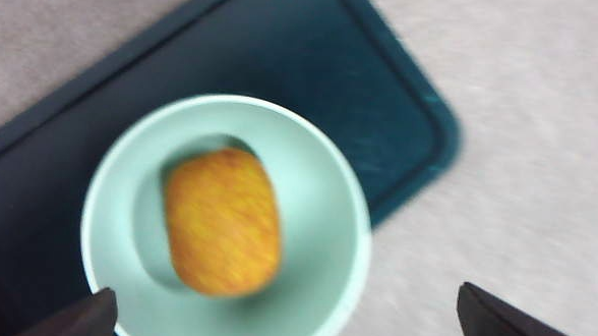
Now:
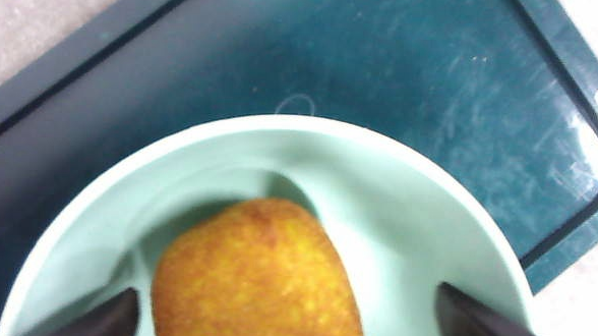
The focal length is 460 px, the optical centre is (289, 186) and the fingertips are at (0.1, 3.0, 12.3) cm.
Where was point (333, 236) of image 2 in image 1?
[267, 170]
